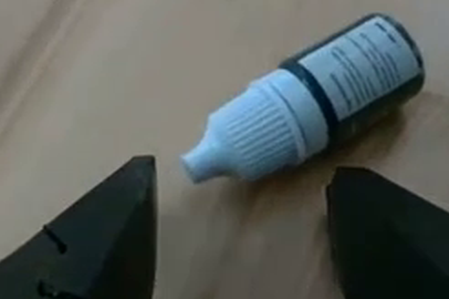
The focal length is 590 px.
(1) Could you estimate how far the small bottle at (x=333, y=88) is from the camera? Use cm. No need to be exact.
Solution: It's 11 cm away.
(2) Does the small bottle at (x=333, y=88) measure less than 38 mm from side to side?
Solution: Yes
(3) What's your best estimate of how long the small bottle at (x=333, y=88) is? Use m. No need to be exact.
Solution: Estimated 0.05 m.
